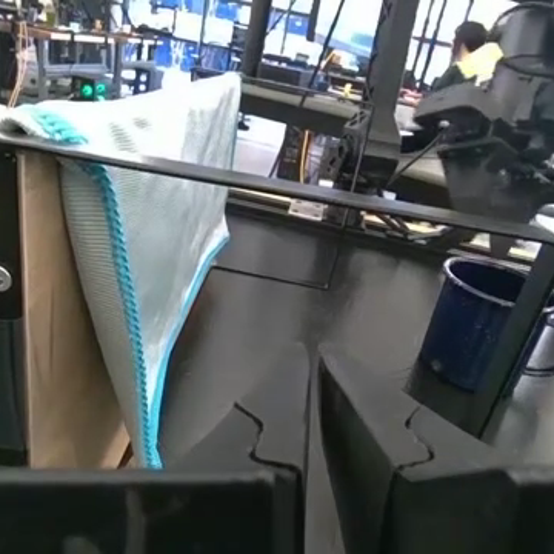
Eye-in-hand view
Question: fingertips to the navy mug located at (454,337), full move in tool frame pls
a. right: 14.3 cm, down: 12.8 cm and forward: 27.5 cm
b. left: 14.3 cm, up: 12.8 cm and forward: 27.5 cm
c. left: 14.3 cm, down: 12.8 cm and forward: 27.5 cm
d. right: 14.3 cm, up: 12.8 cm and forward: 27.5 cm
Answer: a. right: 14.3 cm, down: 12.8 cm and forward: 27.5 cm

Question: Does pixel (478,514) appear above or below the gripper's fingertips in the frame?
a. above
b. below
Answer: b. below

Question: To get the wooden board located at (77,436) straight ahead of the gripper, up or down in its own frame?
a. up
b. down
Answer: b. down

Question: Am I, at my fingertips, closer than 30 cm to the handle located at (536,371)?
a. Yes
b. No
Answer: b. No

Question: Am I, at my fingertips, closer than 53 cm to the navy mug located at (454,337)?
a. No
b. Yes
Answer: b. Yes

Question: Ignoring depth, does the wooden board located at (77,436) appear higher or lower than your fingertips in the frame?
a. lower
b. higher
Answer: a. lower

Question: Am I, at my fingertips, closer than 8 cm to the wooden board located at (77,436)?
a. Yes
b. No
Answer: b. No

